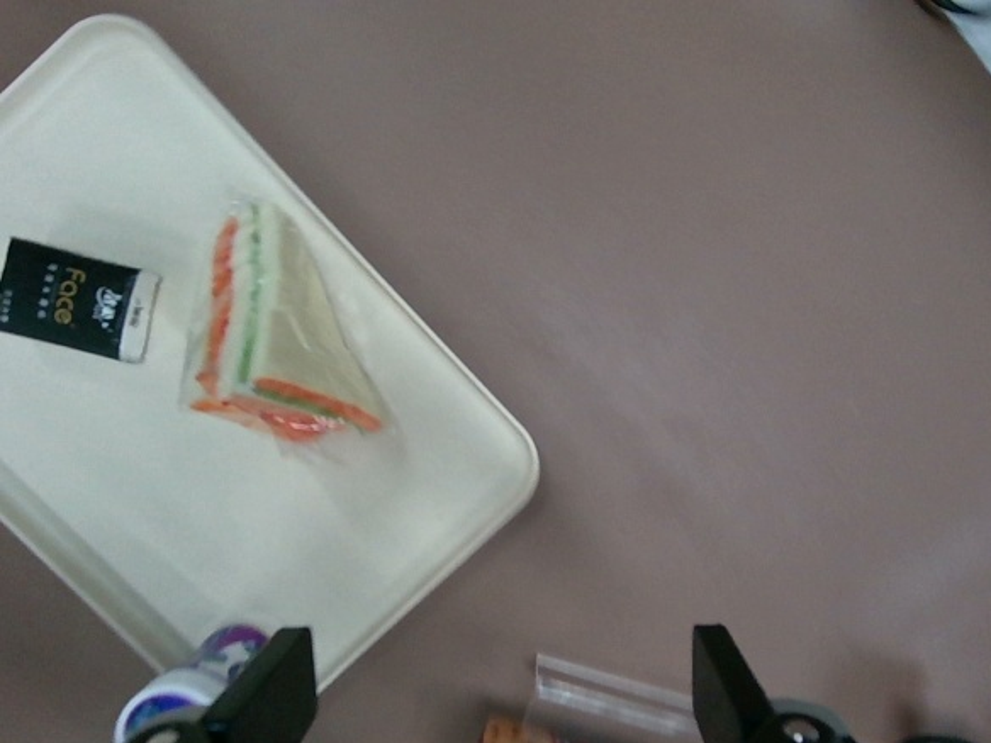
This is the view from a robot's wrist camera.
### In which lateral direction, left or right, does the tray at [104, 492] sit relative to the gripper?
left

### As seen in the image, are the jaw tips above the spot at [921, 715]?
yes

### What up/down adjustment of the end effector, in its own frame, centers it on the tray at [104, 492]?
down 0.030 meters

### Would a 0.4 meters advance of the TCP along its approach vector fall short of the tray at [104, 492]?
no

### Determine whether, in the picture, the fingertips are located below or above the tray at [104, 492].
below

